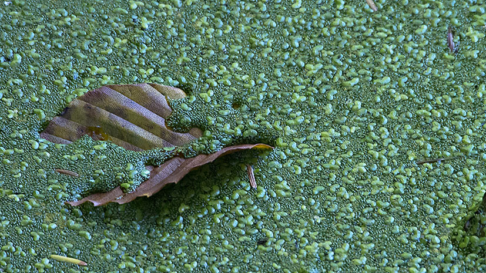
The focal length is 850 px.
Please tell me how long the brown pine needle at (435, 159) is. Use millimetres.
roughly 16 millimetres
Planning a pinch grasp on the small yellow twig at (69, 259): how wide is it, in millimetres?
roughly 2 millimetres
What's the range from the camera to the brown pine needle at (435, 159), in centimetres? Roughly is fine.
roughly 30 centimetres
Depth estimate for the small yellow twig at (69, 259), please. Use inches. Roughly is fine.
roughly 12 inches
